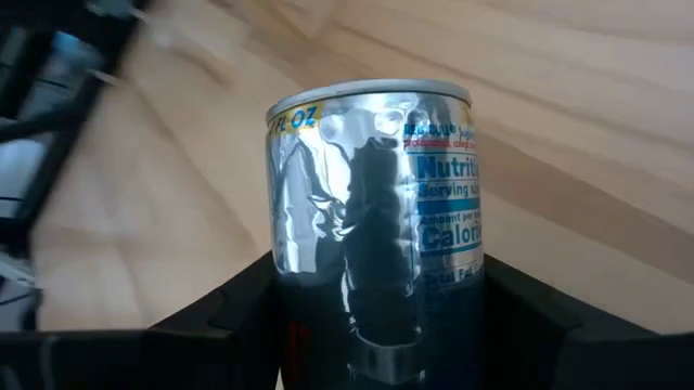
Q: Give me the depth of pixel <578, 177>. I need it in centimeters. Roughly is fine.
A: 15 centimeters
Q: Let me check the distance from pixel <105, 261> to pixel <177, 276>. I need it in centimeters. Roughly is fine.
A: 15 centimeters
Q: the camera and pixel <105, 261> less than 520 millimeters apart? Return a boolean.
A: true
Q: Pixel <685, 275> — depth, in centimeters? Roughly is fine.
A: 12 centimeters
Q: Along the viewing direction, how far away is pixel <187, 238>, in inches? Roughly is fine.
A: 12 inches
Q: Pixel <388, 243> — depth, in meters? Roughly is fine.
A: 0.07 meters
